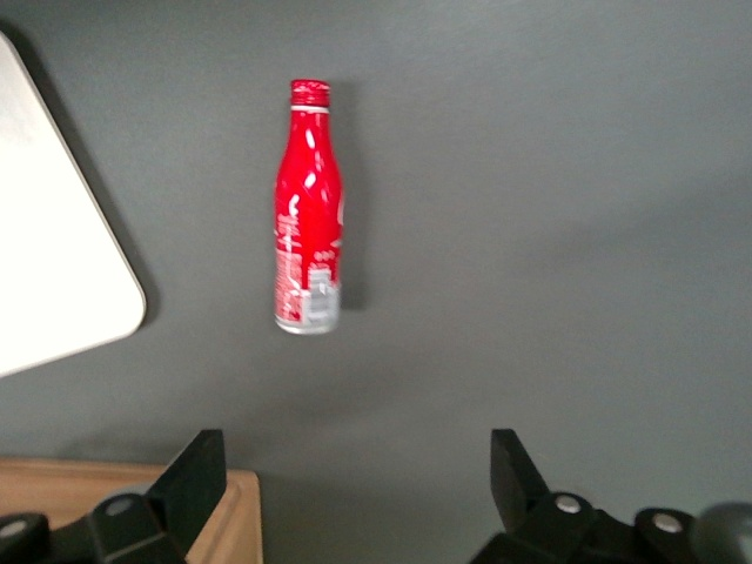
Query: Not the length, the width: how wide is the bottle at [309, 200]?
Options: 8.8 inches | 3.2 inches | 5.3 inches | 1.9 inches
Result: 1.9 inches
